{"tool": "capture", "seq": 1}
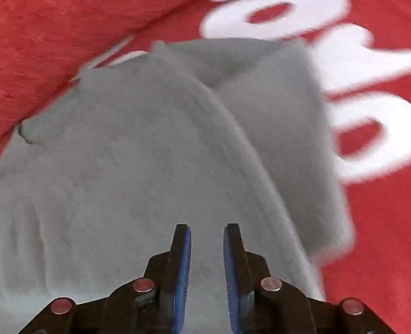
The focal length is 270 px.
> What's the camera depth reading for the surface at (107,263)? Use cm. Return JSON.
{"answer_cm": 17.5}
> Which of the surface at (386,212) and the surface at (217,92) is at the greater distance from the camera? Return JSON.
{"answer": "surface at (217,92)"}
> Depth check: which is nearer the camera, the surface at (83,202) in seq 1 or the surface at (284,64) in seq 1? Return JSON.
{"answer": "surface at (284,64) in seq 1"}
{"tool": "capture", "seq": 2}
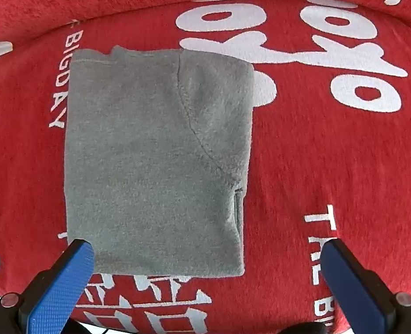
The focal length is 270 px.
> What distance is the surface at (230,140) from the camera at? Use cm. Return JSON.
{"answer_cm": 28.5}
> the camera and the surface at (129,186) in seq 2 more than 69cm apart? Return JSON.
{"answer": false}
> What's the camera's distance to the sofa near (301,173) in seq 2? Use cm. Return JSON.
{"answer_cm": 30.7}
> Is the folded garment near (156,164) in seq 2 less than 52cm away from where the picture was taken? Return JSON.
{"answer": true}
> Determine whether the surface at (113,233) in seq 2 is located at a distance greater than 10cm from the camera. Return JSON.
{"answer": true}
